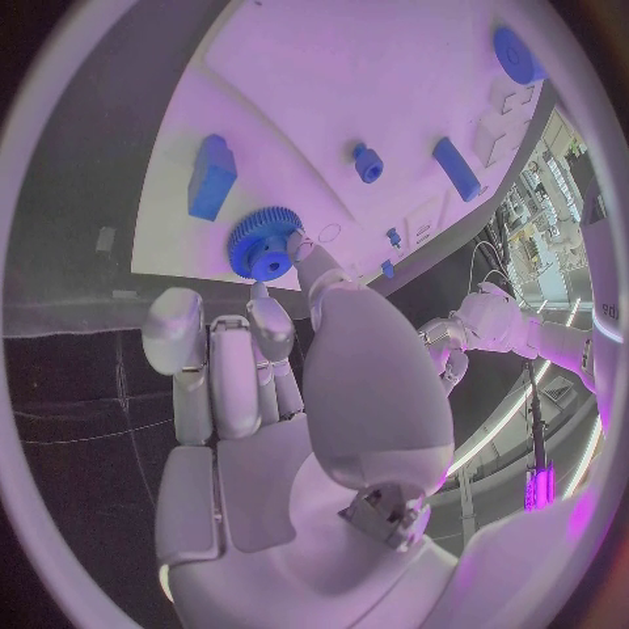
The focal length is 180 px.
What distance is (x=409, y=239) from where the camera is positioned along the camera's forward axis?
0.235 m

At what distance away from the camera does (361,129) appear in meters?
0.066

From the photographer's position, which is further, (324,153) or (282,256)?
(282,256)

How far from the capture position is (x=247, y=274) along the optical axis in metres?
0.134

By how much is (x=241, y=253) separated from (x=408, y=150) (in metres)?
0.124

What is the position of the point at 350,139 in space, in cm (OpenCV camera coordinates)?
(2.1, -7.0, 7.0)

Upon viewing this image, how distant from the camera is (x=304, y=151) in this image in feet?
0.229

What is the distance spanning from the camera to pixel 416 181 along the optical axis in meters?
0.113

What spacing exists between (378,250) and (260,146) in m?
0.214

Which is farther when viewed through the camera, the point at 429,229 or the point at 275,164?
the point at 429,229

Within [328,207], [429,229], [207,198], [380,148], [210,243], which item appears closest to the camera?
[207,198]

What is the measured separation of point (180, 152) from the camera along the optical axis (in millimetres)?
54

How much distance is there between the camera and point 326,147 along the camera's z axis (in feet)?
0.233

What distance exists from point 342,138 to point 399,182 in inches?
2.74

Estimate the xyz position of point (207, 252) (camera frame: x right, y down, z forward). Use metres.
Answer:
(-0.075, -0.036, 0.114)

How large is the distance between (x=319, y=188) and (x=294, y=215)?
23mm

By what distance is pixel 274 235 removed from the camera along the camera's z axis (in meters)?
0.112

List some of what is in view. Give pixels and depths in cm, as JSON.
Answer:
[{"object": "blue gear", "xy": [262, 247], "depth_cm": 11.1}, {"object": "blue block", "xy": [211, 174], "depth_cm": 5.0}]
